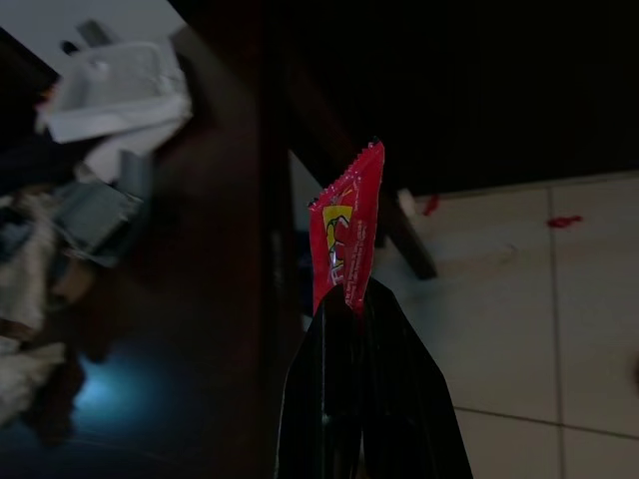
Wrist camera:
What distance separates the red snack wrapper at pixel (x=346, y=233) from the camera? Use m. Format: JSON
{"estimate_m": 0.110}
